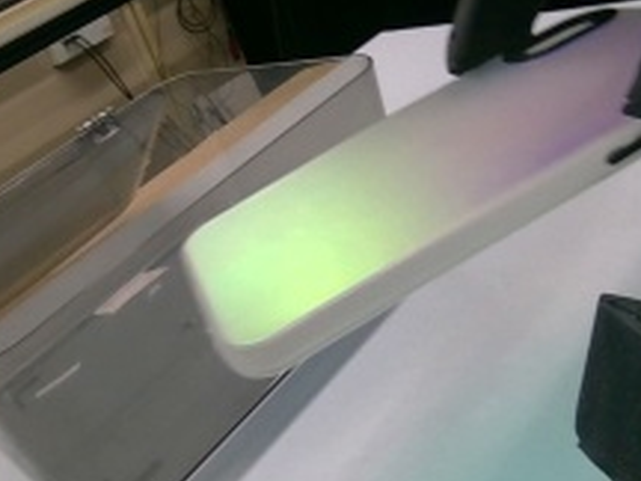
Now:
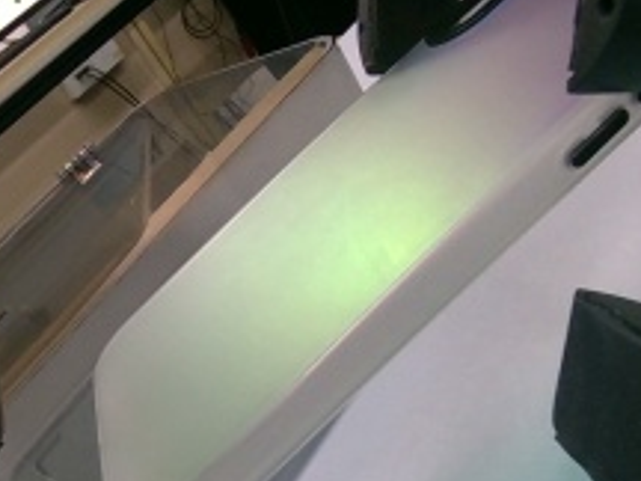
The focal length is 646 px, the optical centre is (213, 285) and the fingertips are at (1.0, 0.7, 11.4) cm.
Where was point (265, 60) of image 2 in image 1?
[268, 68]
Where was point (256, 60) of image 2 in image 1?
[264, 67]
